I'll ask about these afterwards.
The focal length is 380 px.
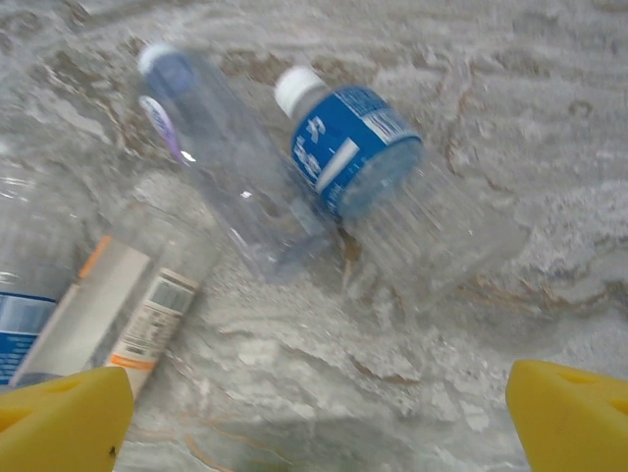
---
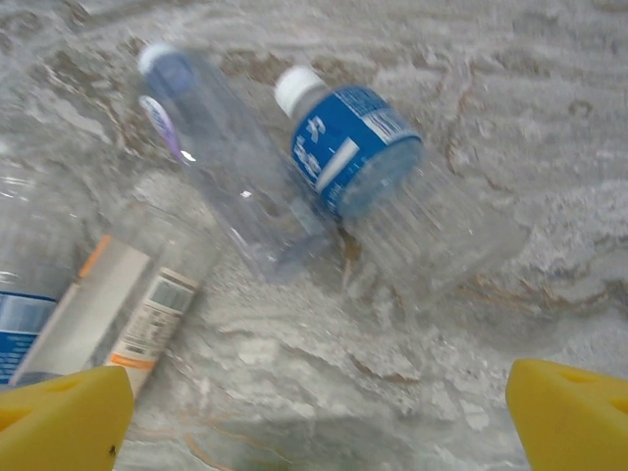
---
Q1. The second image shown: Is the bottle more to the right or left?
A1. Right

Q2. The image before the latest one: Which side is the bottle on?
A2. Right

